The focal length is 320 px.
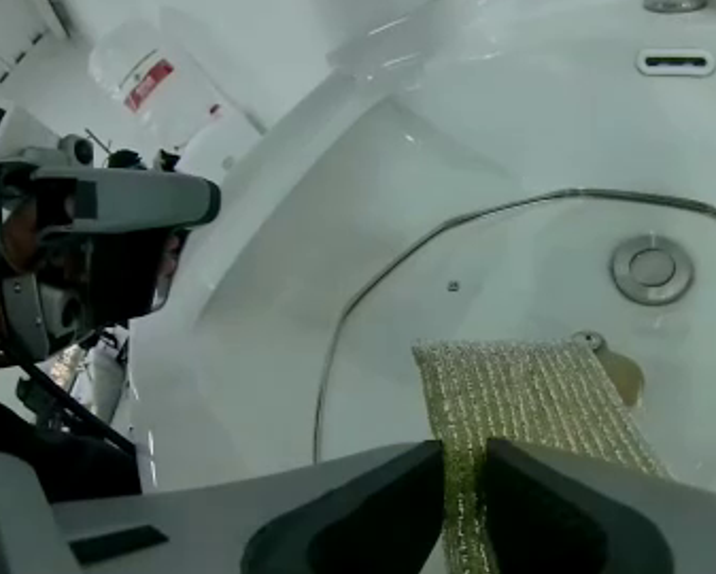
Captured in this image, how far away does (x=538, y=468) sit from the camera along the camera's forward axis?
0.232ft

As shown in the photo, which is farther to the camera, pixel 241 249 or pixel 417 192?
pixel 417 192

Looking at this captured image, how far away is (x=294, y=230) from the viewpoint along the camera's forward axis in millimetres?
333

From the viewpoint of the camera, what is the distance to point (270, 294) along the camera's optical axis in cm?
32.6

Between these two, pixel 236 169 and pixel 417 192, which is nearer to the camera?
pixel 417 192

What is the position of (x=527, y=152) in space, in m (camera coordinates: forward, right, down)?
(0.262, 0.156, -0.133)

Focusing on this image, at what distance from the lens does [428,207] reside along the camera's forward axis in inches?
14.32

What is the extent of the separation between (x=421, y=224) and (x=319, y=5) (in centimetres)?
42.2

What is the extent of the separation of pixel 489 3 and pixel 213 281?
0.400 meters

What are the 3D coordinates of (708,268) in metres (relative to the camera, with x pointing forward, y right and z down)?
(0.140, 0.247, -0.013)

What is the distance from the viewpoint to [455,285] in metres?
0.286

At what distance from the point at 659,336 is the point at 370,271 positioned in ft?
0.928

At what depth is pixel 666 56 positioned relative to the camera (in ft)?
0.391

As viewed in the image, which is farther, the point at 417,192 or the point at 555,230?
the point at 417,192

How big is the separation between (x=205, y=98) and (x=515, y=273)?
1261 mm

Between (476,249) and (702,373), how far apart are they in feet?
0.713

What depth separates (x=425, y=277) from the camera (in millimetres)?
311

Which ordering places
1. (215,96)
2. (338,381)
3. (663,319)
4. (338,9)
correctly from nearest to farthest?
(663,319) < (338,381) < (338,9) < (215,96)

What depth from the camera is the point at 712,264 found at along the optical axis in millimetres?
139

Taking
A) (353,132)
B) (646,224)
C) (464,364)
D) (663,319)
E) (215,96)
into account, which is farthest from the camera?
(215,96)

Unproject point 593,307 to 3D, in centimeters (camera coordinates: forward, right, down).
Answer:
(19.6, 17.5, 1.6)

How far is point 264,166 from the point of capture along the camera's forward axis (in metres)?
0.442

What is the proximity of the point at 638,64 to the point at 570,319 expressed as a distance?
0.659ft
